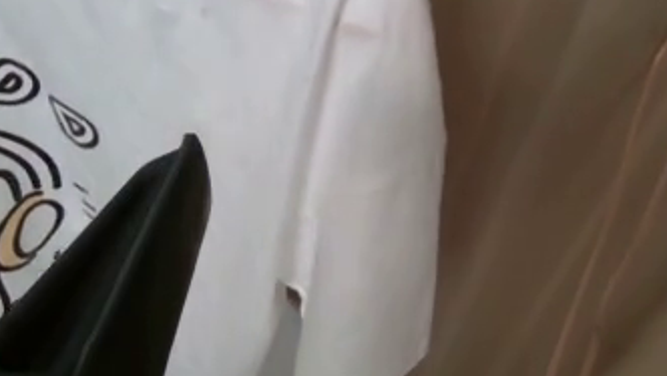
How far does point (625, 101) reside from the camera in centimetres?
60.9

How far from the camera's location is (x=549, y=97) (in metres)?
0.654

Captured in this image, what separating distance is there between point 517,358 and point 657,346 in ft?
0.865

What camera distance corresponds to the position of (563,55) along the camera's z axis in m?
0.624

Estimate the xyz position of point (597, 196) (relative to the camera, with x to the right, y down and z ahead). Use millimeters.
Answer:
(291, 9, 687)

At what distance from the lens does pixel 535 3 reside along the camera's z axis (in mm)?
620

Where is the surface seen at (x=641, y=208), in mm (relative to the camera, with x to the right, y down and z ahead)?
(327, 21, 656)

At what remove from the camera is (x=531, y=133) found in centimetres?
68.7

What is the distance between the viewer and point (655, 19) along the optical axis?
1.799 feet

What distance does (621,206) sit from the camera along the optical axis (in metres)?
0.670

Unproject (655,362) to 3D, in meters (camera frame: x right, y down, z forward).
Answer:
(0.385, 0.209, 0.733)

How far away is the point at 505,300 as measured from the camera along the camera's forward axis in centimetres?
88.6

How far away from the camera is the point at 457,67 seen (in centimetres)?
71.2
